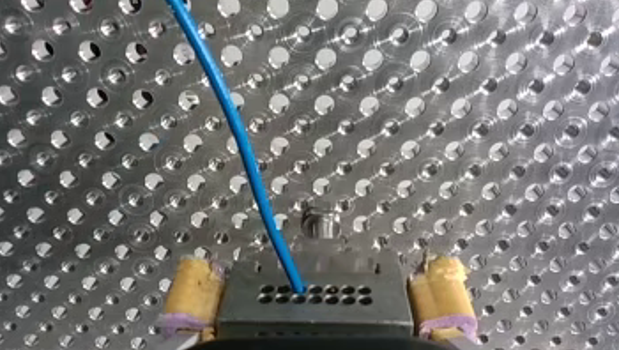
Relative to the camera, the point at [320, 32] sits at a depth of twenty-two centimetres.
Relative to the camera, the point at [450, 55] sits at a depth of twenty-two centimetres.
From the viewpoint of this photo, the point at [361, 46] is twenty-two centimetres away.
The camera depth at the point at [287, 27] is twenty-two centimetres.
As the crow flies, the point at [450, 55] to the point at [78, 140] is seventeen centimetres.
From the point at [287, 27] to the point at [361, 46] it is three centimetres.
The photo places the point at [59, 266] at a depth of twenty-seven centimetres.
